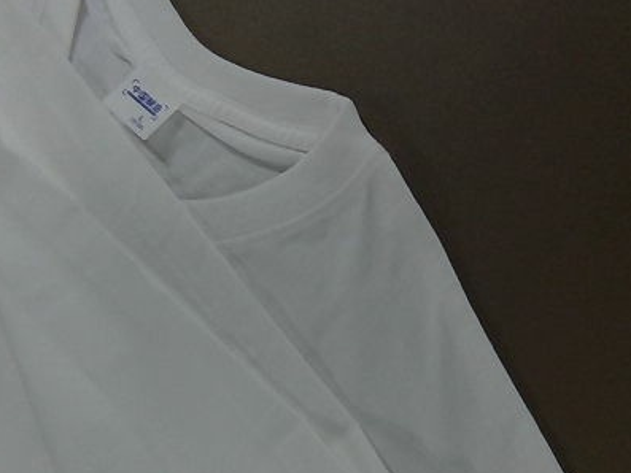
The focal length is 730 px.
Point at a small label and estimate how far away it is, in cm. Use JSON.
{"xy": [143, 105], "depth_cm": 34.2}
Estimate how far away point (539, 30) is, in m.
0.295
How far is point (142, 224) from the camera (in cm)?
33.9
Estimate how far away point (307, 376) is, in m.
0.312
